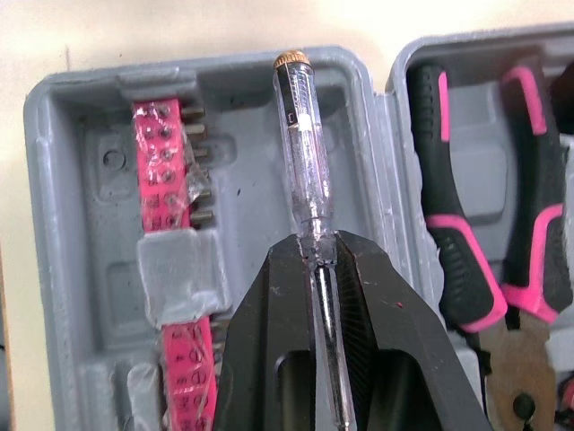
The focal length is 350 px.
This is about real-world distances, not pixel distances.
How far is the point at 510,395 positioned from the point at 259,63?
5.89 inches

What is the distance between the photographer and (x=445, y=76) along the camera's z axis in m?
0.131

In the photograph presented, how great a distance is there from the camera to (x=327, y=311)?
0.289 ft

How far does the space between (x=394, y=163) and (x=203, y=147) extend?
71 mm

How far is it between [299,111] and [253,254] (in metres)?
0.055

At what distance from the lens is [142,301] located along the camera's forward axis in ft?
0.427

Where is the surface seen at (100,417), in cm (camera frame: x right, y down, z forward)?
(-6.4, 6.8, 11.9)

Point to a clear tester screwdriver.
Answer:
[300, 153]

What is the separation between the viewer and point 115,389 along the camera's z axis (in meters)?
0.123

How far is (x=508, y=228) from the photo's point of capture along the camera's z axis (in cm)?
13.7

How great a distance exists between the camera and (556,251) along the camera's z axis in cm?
13.0

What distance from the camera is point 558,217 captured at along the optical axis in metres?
0.131

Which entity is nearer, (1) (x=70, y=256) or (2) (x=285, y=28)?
(1) (x=70, y=256)

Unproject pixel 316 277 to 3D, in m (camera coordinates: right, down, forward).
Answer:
(0.007, 0.016, 0.093)

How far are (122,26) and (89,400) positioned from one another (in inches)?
5.49

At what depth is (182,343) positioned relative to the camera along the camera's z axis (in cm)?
12.0
